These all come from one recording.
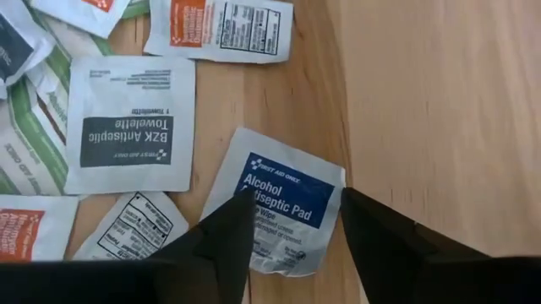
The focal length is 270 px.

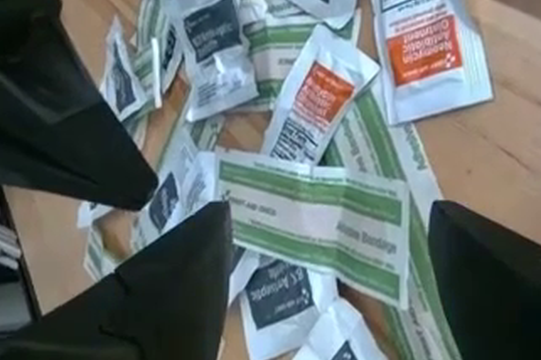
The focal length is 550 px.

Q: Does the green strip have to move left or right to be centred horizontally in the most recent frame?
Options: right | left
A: left
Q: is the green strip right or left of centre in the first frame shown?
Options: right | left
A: left
